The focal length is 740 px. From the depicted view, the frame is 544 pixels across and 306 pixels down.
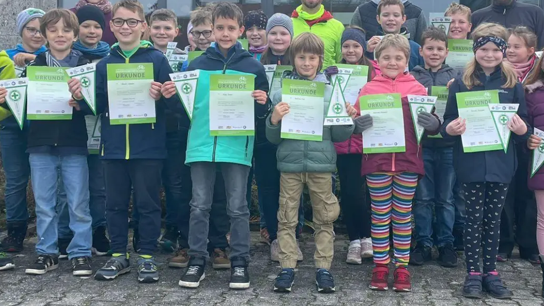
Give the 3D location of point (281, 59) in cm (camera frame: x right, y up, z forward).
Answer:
(8, 75, 590)

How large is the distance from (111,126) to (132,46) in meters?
0.62

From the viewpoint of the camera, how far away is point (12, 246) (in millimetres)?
6082

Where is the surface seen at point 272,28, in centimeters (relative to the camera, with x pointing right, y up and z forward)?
(1, 99, 587)

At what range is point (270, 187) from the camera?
239 inches

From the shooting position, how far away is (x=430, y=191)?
19.6 ft

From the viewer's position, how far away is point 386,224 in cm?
524

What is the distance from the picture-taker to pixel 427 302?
16.3ft

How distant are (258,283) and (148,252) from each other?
2.72 feet

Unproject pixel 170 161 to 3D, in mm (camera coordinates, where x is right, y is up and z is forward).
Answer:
(-817, -69, 6039)

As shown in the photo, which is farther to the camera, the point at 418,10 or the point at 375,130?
the point at 418,10

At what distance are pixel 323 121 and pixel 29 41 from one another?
8.71ft

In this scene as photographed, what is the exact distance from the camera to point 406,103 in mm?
5296

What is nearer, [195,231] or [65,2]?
[195,231]

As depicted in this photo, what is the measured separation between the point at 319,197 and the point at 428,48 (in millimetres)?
1582

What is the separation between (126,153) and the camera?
5323 mm

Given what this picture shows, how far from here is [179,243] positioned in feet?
19.7

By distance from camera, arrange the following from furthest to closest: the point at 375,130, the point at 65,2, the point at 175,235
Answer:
the point at 65,2
the point at 175,235
the point at 375,130

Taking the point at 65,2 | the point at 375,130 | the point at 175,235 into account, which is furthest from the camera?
the point at 65,2

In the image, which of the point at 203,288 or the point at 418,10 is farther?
the point at 418,10

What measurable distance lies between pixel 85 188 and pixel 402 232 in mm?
2384

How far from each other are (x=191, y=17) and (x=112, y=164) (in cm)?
148

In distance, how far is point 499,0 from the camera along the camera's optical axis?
21.4 ft
